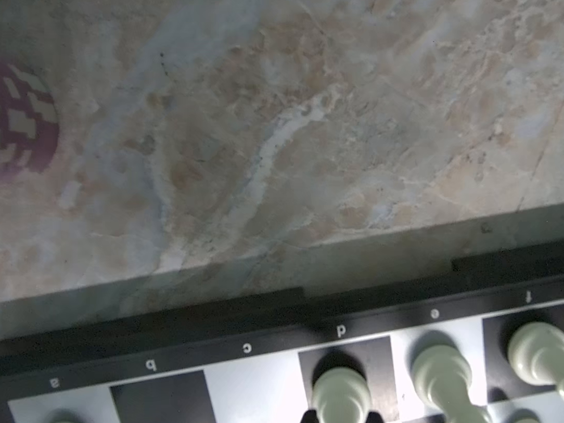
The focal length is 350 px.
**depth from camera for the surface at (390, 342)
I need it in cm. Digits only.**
11.2

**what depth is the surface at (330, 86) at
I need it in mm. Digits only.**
118

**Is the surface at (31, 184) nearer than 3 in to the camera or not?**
No

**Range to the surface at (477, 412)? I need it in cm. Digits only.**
8.5

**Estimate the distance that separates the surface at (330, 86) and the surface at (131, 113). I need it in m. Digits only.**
0.066

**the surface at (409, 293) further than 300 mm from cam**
No

